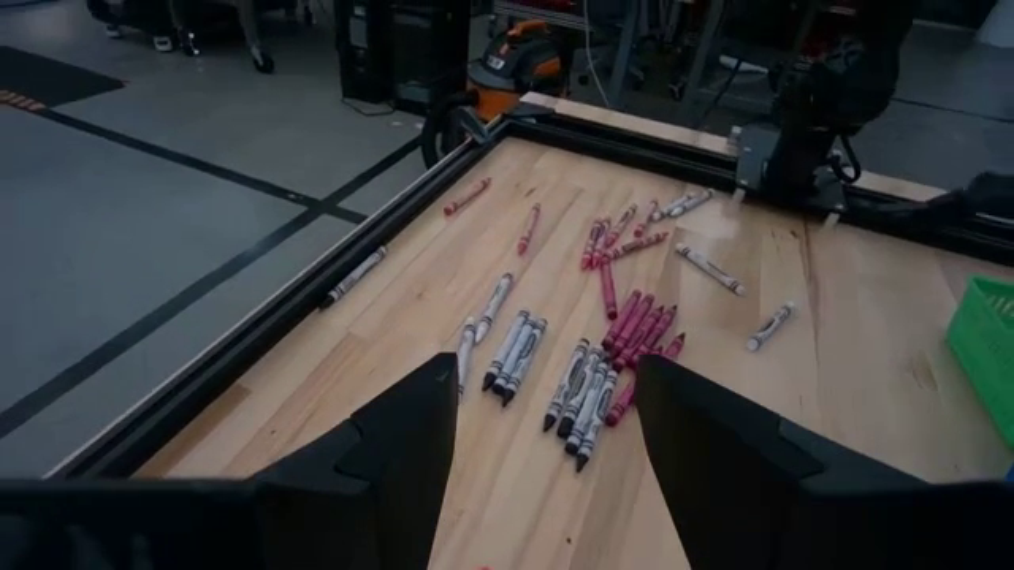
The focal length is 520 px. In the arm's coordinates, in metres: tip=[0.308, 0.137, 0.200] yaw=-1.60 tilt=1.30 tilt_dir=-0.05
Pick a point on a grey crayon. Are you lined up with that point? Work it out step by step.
Grey crayon: pixel (526, 357)
Spot straight below the gripper: below the picture
Offset right in the picture ≈ 0.014 m
Offset up in the picture ≈ 0.206 m
Picture right, in the arm's axes = (cos(yaw), sin(yaw)) = (cos(-1.60), sin(-1.60)) = (-0.029, -1.000)
Picture up, in the arm's axes = (-sin(yaw), cos(yaw)) = (1.000, -0.029)
Move = offset right × picture right + offset up × picture up = 0.014 × (-0.029, -1.000) + 0.206 × (1.000, -0.029) = (0.206, -0.020) m
Goal = tip + move = (0.308, 0.137) + (0.206, -0.020) = (0.514, 0.117) m
Length of the move = √(0.206² + (-0.020)²) = 0.207 m
Lined up (within 0.02 m)? 0.207 ≥ 0.02, so no
